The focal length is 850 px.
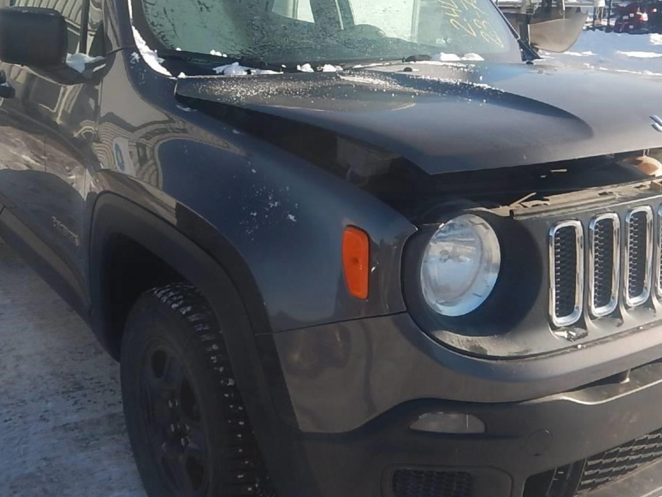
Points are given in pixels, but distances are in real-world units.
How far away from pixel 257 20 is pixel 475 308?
1.44 m

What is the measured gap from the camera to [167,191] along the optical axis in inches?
92.3

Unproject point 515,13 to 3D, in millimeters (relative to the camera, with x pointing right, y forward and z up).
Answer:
(982, 4504, 1253)

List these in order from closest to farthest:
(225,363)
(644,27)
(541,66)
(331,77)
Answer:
(225,363) < (331,77) < (541,66) < (644,27)

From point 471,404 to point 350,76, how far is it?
1231mm

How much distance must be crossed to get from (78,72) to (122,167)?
1.65 ft

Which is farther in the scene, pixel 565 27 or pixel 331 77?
pixel 565 27

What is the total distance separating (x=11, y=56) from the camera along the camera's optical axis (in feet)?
8.98

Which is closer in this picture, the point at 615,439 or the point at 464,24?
the point at 615,439

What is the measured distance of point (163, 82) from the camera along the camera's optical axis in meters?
2.49

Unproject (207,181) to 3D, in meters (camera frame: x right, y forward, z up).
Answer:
(-0.32, 2.21, 0.18)

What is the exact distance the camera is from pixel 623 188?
7.04 feet

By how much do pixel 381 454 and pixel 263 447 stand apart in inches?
13.6

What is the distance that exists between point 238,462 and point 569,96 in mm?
1359

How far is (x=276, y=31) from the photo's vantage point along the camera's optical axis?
2.93 m

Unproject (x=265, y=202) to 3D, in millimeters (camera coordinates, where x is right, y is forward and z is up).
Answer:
(-158, 2044, 110)

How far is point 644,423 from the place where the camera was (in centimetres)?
211

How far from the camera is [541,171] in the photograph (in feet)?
6.93

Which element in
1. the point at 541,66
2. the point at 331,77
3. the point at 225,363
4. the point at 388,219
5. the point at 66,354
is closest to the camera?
the point at 388,219

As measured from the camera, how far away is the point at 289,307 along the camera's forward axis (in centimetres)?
198

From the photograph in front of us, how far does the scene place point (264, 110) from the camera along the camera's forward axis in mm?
2173

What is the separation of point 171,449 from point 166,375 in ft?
0.77

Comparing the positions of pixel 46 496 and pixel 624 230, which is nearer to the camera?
pixel 624 230
